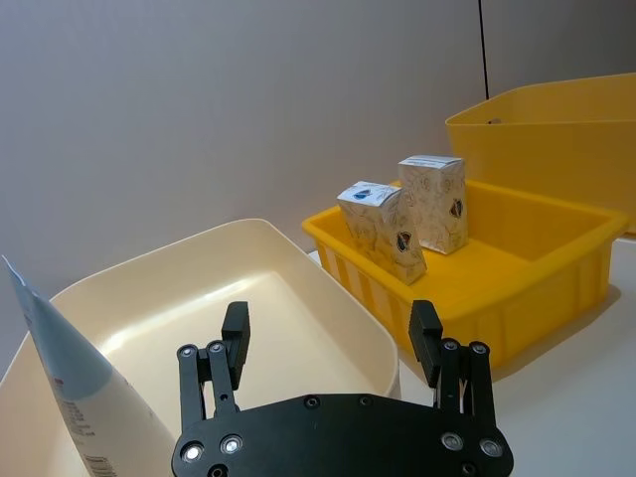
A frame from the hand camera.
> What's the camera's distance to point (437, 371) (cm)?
The depth is 15.0 cm.
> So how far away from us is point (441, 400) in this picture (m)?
I'd say 0.138 m.
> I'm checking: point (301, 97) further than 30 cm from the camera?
yes
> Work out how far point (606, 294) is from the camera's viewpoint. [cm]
I'd say 31.7 cm.
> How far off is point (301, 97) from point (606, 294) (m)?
Somewhere around 0.365 m.
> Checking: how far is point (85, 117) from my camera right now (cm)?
It's about 38.6 cm away.
